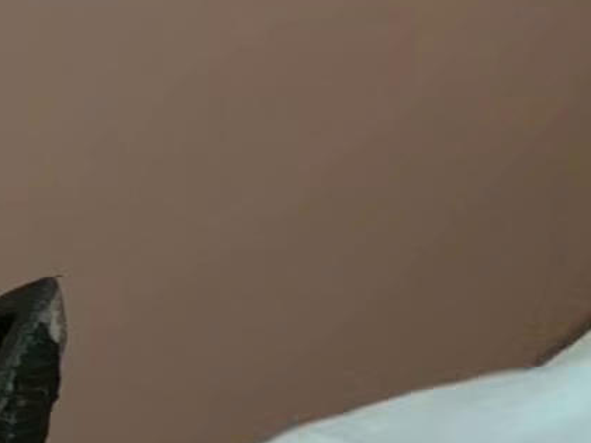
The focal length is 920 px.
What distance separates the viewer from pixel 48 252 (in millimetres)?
796

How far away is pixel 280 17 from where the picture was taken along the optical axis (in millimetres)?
902

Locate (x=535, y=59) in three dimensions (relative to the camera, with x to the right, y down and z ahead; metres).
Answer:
(0.292, -0.192, 1.139)

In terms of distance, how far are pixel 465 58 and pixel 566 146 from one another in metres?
0.233

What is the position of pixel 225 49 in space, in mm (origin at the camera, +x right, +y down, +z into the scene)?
(-63, -154, 871)

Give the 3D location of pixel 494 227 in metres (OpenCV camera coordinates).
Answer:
(0.250, 0.010, 1.151)

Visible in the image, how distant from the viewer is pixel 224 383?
3.069 feet

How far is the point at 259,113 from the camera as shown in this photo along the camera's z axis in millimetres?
906

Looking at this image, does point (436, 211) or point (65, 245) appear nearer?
point (65, 245)

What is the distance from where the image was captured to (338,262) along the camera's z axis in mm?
1002

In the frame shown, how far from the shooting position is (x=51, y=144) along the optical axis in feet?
2.576

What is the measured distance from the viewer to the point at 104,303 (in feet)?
2.740

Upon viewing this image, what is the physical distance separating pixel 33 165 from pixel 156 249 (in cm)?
14.1

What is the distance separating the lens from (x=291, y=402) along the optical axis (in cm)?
99.7

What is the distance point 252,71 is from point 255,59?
0.011 m

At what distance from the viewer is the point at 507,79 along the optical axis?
3.655ft

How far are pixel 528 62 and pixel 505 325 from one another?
335 millimetres

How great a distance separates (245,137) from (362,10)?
7.27 inches

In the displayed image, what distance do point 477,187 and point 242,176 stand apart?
34.4 cm
